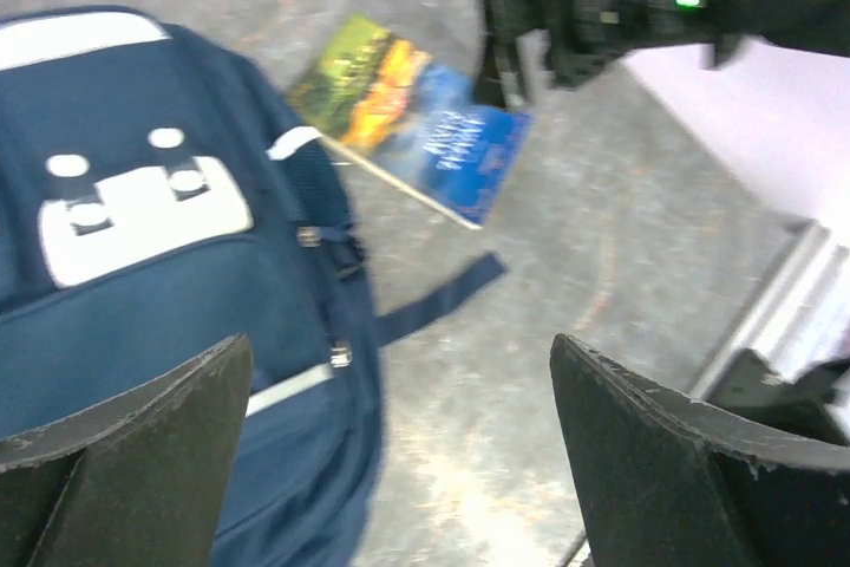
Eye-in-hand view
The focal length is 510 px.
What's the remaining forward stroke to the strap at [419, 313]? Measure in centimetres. 17.8 centimetres or so.
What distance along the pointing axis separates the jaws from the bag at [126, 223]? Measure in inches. Approximately 6.1 inches.
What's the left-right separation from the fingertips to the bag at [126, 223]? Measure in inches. 6.9 inches left.
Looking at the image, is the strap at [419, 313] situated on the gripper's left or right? The answer is right.
